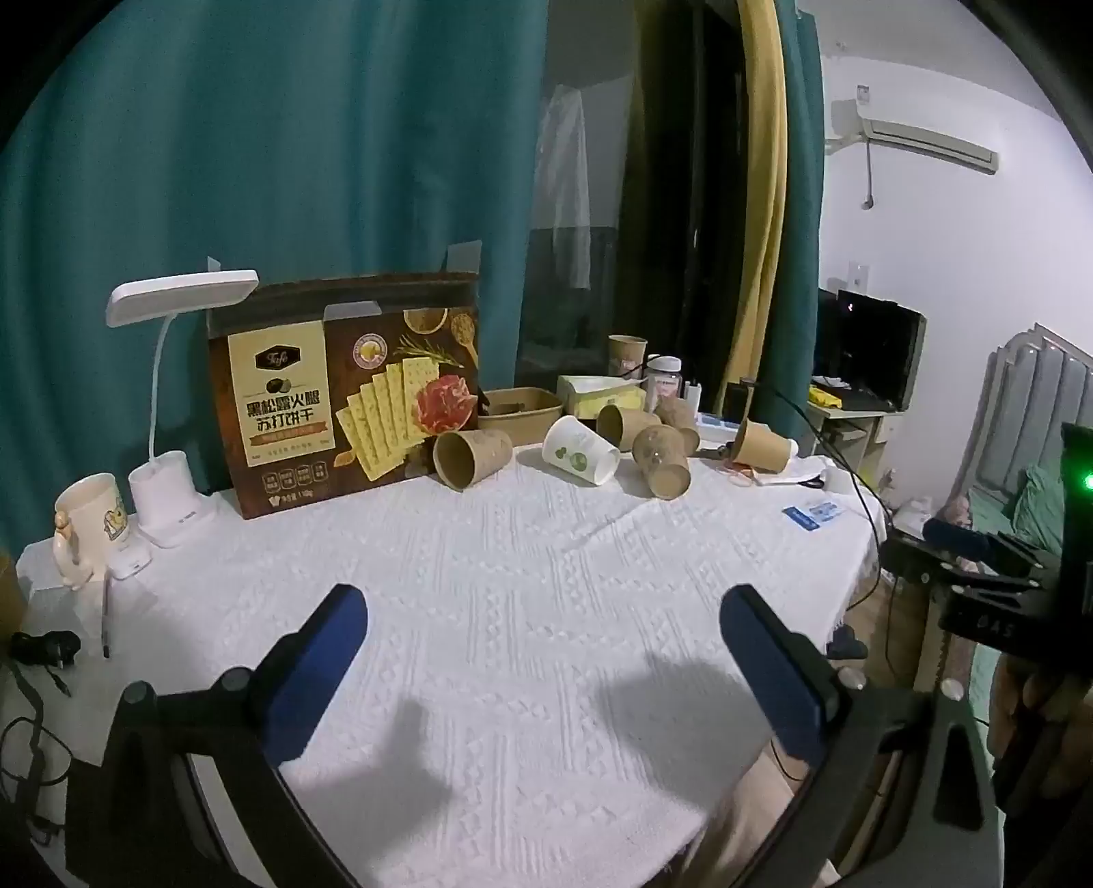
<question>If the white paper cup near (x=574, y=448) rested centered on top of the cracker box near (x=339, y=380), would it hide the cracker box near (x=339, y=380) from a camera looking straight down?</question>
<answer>No.</answer>
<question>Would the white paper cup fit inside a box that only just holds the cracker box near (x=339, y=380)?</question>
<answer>Yes.</answer>
